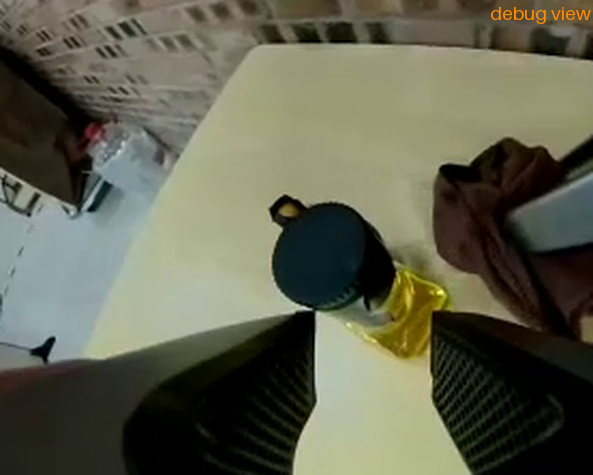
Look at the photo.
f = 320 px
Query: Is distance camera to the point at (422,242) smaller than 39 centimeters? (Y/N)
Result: Y
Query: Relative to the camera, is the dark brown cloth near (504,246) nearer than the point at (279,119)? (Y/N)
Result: Y
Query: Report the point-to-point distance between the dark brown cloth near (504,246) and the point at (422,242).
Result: Around 15.2 centimeters
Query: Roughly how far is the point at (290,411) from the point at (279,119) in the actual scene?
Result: Around 38.9 centimeters
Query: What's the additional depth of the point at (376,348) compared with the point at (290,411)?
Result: Around 18.8 centimeters
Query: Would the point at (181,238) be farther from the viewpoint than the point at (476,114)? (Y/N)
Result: Y
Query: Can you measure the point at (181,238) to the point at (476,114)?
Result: Around 38.9 centimeters
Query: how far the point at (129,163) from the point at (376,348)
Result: Around 134.1 centimeters
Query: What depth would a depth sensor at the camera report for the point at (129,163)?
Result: Around 130.9 centimeters
